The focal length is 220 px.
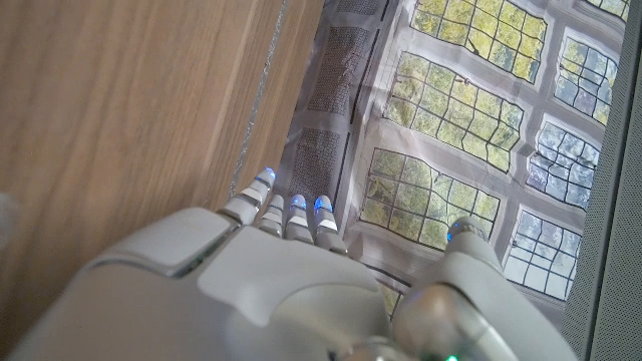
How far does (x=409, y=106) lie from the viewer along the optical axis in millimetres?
502

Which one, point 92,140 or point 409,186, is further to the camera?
point 409,186

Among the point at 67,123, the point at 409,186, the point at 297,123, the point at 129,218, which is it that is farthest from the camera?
the point at 297,123

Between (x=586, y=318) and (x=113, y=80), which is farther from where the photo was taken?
(x=586, y=318)

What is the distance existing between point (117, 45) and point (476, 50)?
680mm

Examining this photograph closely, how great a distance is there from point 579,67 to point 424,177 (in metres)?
0.533

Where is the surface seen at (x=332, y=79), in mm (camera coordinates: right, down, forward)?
(17, -238, 528)

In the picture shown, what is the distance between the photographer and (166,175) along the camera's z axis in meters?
0.159

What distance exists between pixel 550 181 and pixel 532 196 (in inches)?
2.94

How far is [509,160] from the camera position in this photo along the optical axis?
0.551 meters

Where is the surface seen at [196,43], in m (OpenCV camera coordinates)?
(-0.088, -0.092, 0.152)

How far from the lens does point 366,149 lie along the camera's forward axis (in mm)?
514

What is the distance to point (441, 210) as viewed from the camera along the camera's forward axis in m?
0.483

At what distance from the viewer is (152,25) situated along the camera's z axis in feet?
0.386

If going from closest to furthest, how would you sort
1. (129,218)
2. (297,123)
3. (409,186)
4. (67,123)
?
(67,123), (129,218), (409,186), (297,123)

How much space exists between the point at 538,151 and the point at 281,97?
0.644 meters

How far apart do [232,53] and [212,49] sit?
33 millimetres

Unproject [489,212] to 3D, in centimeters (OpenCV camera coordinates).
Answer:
(39.3, 5.3, 53.5)

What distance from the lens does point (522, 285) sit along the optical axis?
1.816 feet

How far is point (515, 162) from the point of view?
0.555 meters

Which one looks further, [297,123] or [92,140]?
[297,123]

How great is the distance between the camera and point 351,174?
0.529 m

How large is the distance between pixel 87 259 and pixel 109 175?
42 millimetres
